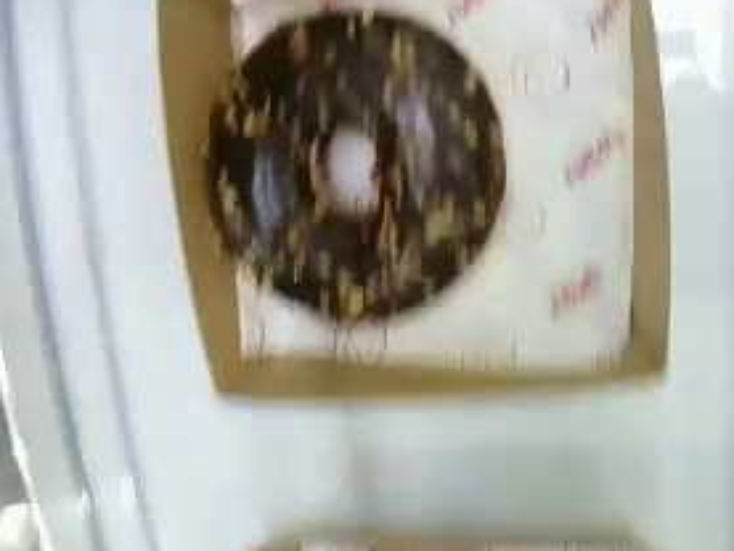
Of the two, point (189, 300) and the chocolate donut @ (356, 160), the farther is point (189, 300).
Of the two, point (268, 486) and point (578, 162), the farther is point (268, 486).
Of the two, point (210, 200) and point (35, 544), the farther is point (35, 544).
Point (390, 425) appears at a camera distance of 32.3 cm.
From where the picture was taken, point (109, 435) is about 35.4 cm away.
